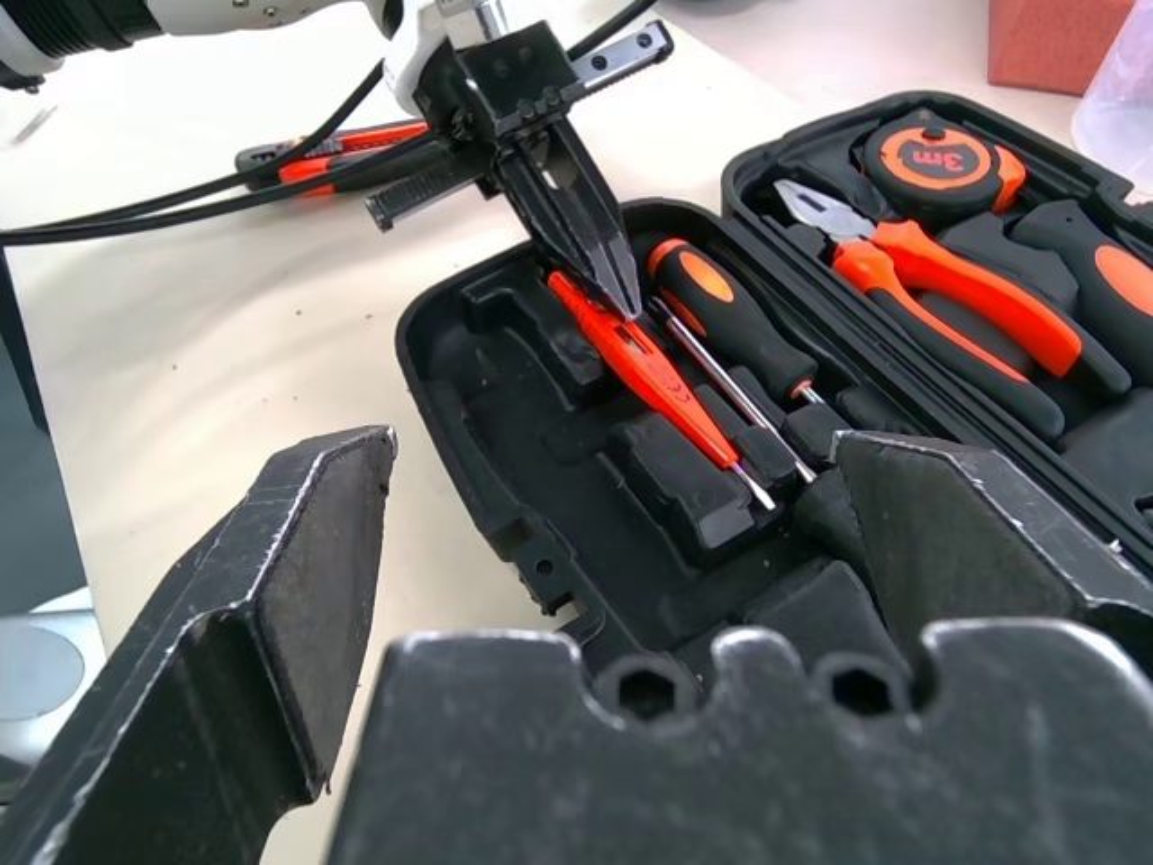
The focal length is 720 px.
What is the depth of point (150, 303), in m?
0.309
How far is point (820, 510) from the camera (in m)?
0.214
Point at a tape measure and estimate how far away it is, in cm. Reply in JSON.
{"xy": [939, 175], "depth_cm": 29.6}
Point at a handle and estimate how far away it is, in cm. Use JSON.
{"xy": [858, 260], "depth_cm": 26.7}
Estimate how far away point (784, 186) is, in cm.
30.4
